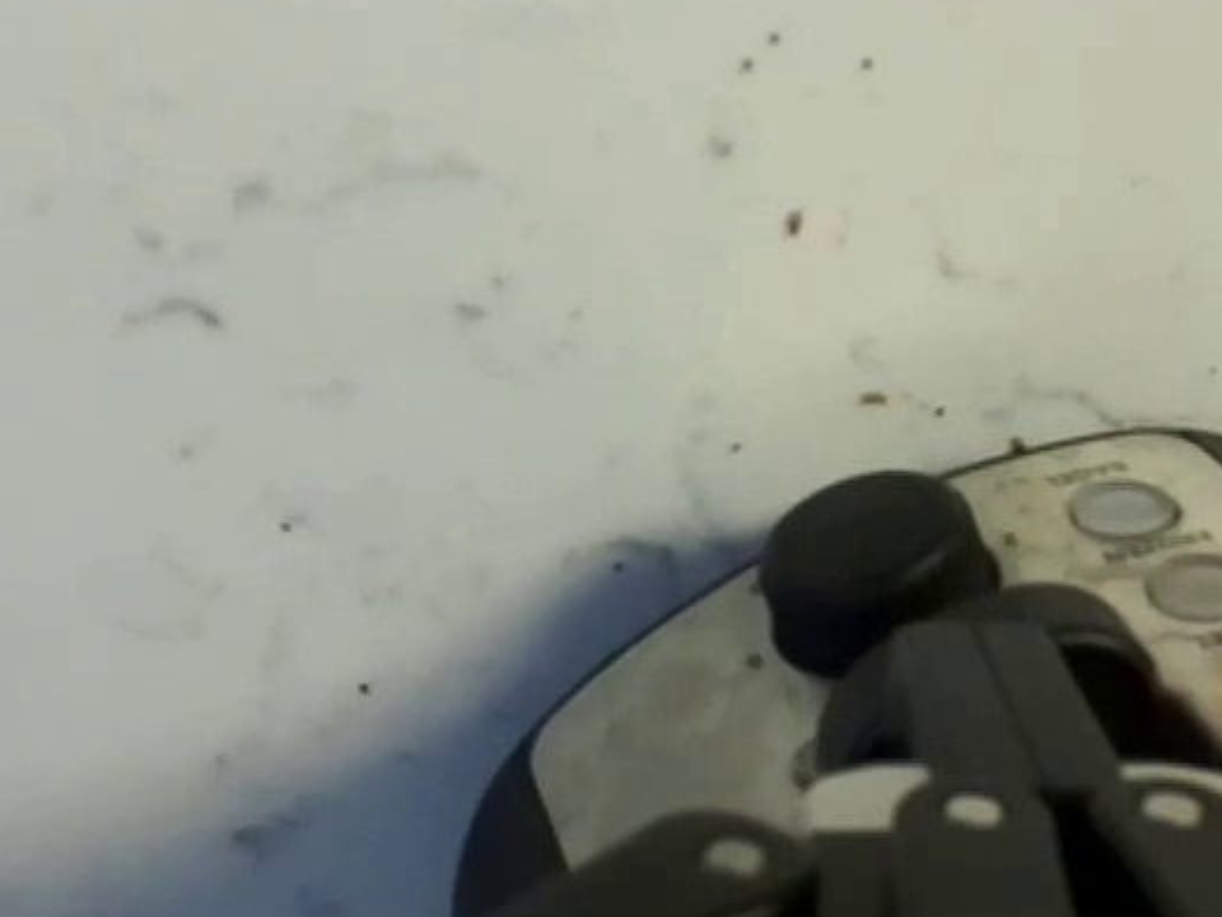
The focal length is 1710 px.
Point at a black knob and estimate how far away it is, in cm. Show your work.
Position in the image: (880, 561)
Endpoints: (771, 615), (966, 505)
Size in pixels = √((966 - 771)² + (615 - 505)²) = 224 px
Physical size ≈ 2.7 cm
Depth = focal length · physical size / size in pixels = 1710 · 2.7 / 224 = 20.6 cm
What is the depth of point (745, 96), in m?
0.217
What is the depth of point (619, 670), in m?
0.230
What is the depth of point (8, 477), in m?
0.217
